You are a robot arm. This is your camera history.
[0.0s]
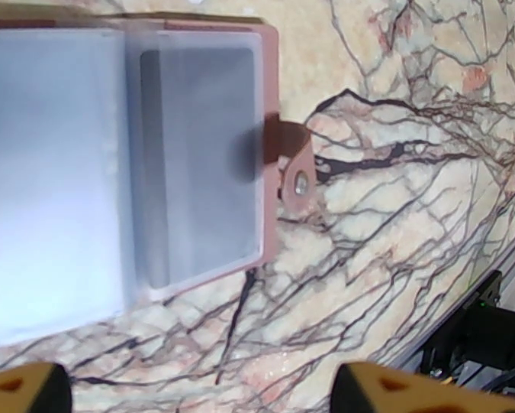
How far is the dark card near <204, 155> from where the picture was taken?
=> About 185 mm.
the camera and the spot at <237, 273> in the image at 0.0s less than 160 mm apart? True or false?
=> False
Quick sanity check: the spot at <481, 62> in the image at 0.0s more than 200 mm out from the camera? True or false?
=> True
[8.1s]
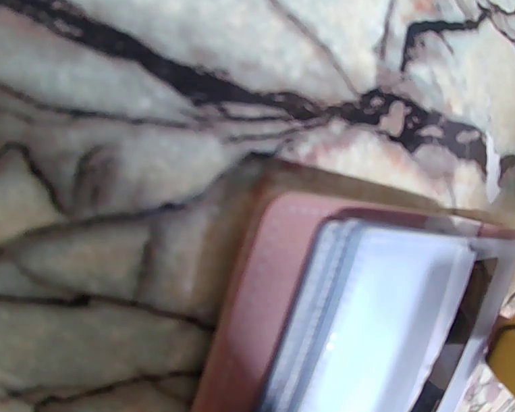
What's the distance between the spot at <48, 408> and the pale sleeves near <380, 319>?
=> Straight line: 76 mm.
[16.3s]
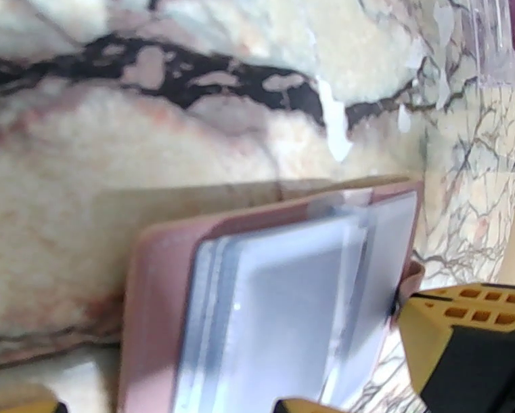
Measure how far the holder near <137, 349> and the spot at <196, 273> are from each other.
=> Around 21 mm, point to point.
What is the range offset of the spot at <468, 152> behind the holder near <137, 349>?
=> The spot at <468, 152> is farther by 190 mm.
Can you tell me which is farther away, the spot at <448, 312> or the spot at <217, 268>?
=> I'd go with the spot at <448, 312>.
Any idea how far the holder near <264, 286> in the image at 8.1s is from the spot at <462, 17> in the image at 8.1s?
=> 96 mm or so.
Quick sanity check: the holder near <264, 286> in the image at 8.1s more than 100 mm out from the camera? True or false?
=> False
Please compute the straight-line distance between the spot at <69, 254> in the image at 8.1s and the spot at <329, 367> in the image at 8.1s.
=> That's roughly 62 mm.
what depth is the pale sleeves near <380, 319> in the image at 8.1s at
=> That's 103 mm.
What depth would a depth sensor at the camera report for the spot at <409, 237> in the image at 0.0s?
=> I'd estimate 350 mm.
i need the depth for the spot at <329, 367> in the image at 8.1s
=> It's about 96 mm away.
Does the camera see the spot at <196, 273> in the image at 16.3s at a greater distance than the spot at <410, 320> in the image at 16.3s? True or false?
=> False
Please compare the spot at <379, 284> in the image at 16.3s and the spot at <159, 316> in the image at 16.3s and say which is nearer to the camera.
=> Closer: the spot at <159, 316> in the image at 16.3s
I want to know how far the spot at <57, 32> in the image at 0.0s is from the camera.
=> Close to 132 mm.
